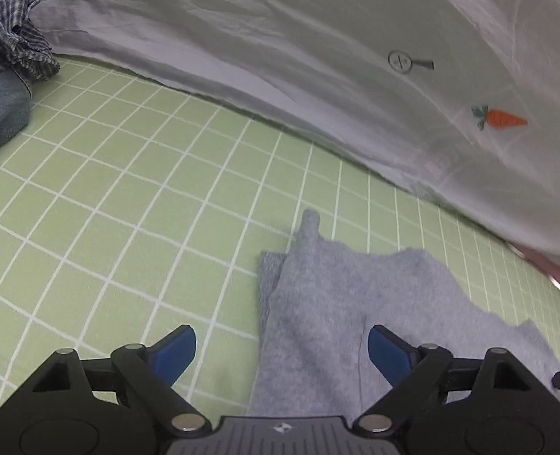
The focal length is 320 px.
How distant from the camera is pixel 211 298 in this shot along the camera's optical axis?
20.9 centimetres

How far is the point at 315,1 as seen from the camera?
267mm

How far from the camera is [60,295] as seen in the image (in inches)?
6.57

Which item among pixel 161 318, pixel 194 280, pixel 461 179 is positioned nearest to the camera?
pixel 161 318

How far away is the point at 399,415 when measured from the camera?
5.8 centimetres

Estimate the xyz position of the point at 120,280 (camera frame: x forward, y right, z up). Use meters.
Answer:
(0.191, -0.107, -0.033)

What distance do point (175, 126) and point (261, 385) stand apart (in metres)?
0.25

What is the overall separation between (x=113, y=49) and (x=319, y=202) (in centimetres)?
32.0

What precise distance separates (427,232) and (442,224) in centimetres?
4.6

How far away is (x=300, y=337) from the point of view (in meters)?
0.20

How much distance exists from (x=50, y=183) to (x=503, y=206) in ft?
1.79

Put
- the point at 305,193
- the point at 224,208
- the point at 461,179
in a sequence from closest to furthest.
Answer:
the point at 224,208 < the point at 305,193 < the point at 461,179

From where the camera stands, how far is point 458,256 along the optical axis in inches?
13.84

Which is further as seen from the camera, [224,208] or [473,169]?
[473,169]

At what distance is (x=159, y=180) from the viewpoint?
25.0 centimetres

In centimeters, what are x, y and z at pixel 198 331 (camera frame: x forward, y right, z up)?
(19.1, -5.3, -6.6)

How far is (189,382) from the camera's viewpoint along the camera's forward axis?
170 millimetres

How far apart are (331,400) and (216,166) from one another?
0.22 meters

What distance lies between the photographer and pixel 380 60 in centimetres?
30.1

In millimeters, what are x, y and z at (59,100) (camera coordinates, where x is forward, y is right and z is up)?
(263, -238, 144)

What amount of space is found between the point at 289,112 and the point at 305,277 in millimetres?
208

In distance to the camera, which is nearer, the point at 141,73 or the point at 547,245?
the point at 141,73

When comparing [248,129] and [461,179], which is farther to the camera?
[461,179]
